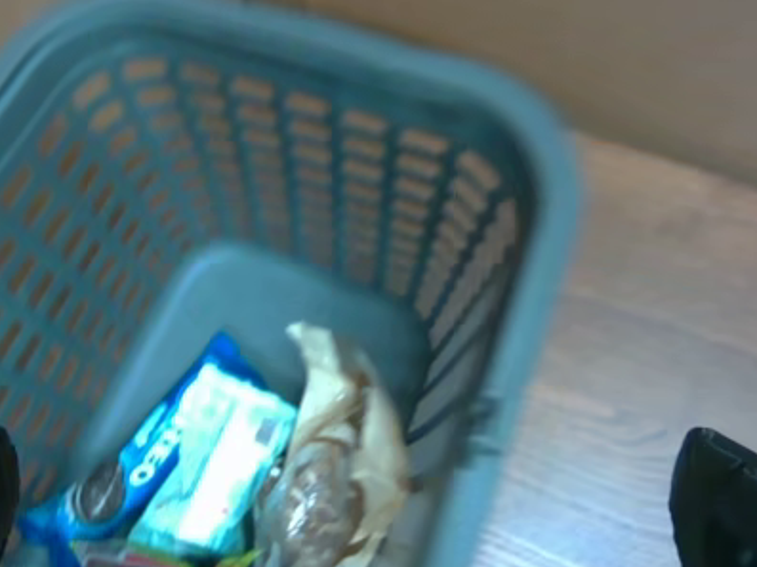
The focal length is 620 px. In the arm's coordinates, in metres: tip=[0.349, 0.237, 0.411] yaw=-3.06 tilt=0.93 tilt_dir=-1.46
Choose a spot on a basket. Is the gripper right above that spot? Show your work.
Basket: pixel (210, 165)
Spot straight below the gripper: (352, 534)
Offset right in the image ≈ -0.102 m
Offset up in the image ≈ 0.247 m
Image right, in the arm's axes = (cos(yaw), sin(yaw)) = (cos(-3.06), sin(-3.06)) = (-0.997, -0.082)
Image up, in the arm's axes = (-sin(yaw), cos(yaw)) = (0.082, -0.997)
Move = offset right * image right + offset up * image up = -0.102 * (-0.997, -0.082) + 0.247 * (0.082, -0.997) = (0.122, -0.238) m
New position = tip + move = (0.349, 0.237) + (0.122, -0.238) = (0.471, -0.001) m
Length of the move = sqrt(0.122^2 + (-0.238)^2) = 0.267 m
Lined up (within 0.02 m)? 0.267 >= 0.02, so no
